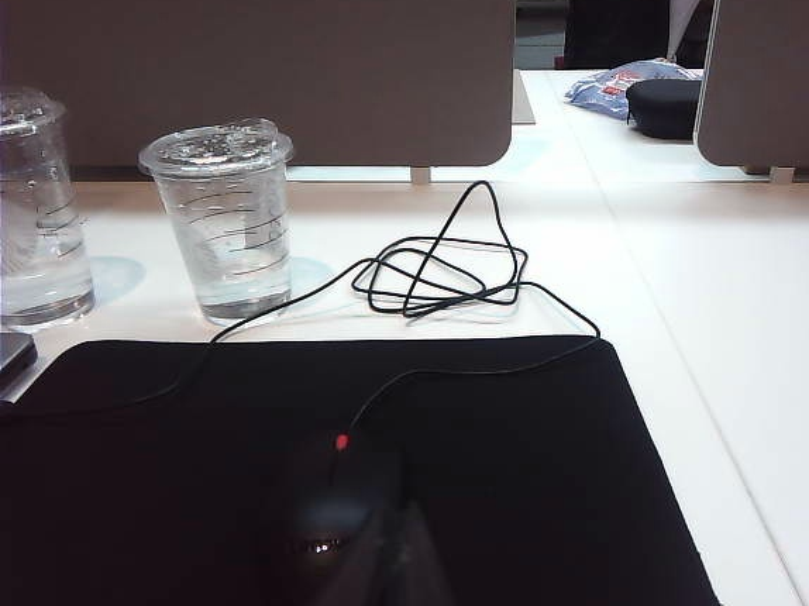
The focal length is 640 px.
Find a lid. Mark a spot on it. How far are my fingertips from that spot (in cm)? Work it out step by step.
Where the fingertips would meet: at (399, 530), depth ≈ 9.6 cm
Lid: at (245, 145), depth ≈ 42.7 cm
Forward = object depth − fingertip depth = 42.7 − 9.6 = 33.1 cm
Right of the fingertips ≈ -13.3 cm
Down from the fingertips ≈ -12.7 cm
Straight-line distance = √(forward² + right² + down²) = √(33.1² + (-13.3)² + (-12.7)²) = 37.9 cm
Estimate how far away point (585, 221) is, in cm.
62.9
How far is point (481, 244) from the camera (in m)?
0.58
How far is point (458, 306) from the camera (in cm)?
48.2
